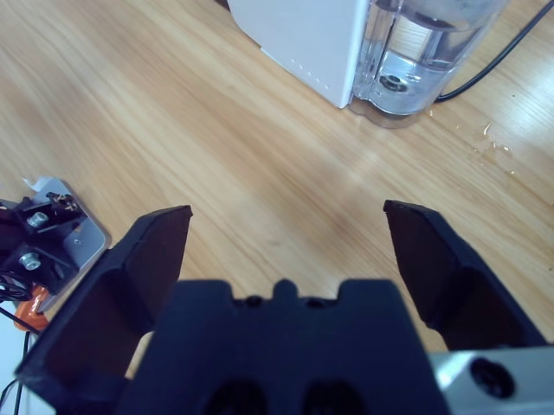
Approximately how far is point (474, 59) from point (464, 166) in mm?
124

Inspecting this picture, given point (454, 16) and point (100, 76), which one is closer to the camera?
point (454, 16)

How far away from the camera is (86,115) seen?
0.311 metres

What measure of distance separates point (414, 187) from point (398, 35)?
132 millimetres

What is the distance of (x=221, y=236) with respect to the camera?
264mm

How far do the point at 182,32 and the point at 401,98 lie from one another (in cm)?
28.0

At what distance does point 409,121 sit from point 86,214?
35.3 cm

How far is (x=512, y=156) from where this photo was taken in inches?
9.76

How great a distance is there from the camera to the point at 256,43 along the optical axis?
0.304 m

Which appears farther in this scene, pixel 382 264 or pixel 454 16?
pixel 382 264

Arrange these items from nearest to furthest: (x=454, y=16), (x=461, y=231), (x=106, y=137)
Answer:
(x=454, y=16)
(x=461, y=231)
(x=106, y=137)

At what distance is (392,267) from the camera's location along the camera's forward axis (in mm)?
241

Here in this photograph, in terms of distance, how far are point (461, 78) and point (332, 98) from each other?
0.455ft

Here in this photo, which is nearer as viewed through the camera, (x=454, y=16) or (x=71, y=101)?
(x=454, y=16)

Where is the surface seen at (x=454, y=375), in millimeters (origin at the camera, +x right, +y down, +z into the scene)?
(30, 28, 45)

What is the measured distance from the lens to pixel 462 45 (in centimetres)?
17.1

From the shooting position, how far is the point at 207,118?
29.2 cm

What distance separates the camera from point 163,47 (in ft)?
1.043

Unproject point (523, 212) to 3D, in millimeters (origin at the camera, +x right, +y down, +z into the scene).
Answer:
(225, -7, 238)

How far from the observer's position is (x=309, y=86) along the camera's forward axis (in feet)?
0.937

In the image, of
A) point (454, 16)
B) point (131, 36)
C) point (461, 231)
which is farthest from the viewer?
point (131, 36)

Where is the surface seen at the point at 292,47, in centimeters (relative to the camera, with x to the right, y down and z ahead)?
(0.8, -17.0, 25.2)

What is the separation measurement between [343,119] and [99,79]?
0.307 m
